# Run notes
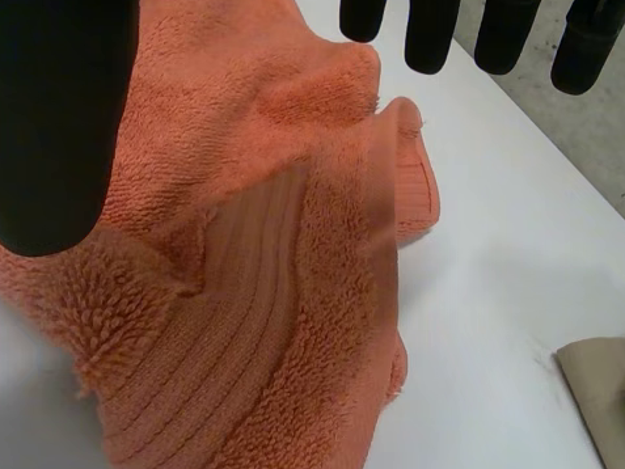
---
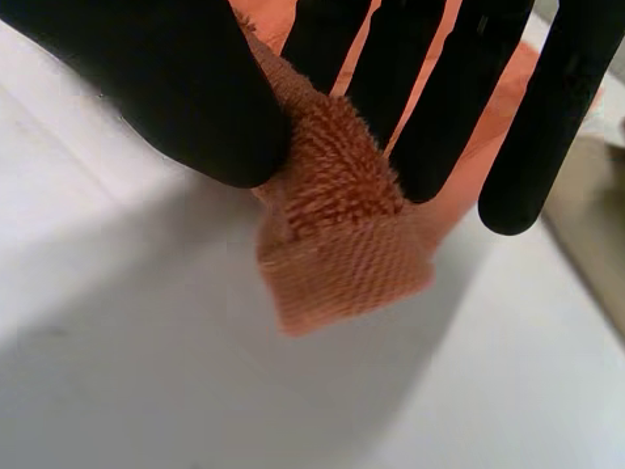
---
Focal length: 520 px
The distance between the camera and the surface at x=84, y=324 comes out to 12 centimeters.
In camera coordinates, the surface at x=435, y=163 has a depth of 13 centimeters.
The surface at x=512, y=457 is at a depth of 14 centimeters.
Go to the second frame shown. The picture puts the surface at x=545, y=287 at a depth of 19 centimeters.
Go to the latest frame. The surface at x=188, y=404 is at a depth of 12 centimeters.
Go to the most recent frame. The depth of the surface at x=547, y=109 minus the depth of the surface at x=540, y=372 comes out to -5 centimeters.
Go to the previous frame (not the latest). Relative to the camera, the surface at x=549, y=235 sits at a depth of 42 centimeters.
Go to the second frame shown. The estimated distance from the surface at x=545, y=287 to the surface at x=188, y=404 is 14 centimeters.
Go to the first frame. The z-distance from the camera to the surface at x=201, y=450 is 13 centimeters.
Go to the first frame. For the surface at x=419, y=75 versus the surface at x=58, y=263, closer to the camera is the surface at x=58, y=263.
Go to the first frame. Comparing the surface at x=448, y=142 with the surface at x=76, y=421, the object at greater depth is the surface at x=448, y=142.
